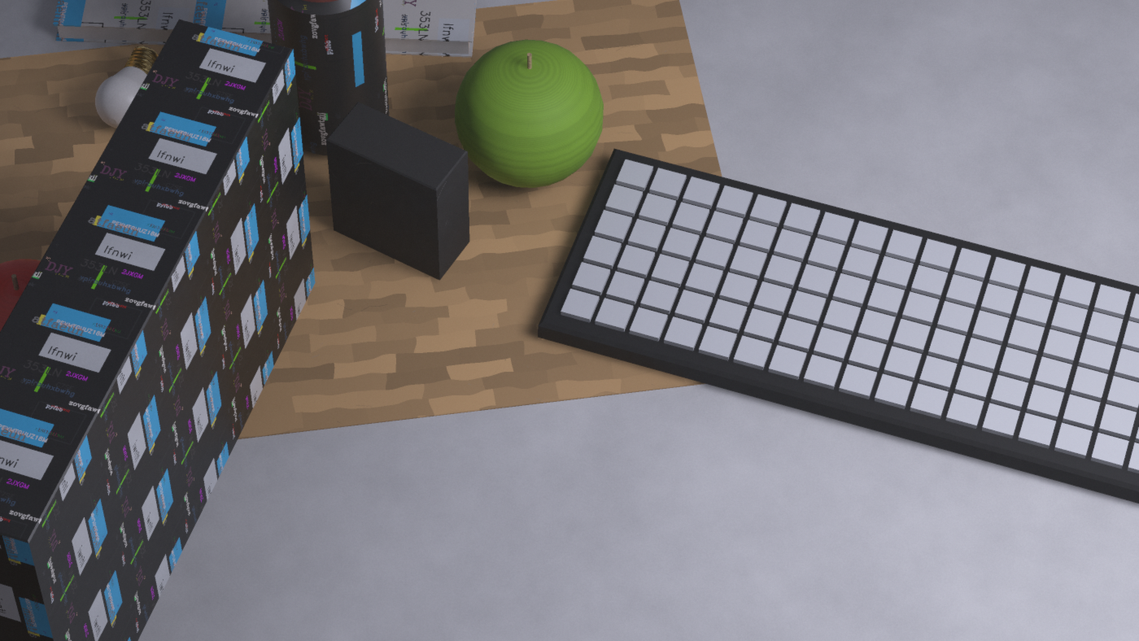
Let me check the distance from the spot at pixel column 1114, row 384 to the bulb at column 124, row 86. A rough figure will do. 2 ft
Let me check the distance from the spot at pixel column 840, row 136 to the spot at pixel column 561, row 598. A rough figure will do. 1 ft
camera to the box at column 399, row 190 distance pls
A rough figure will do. 5 ft
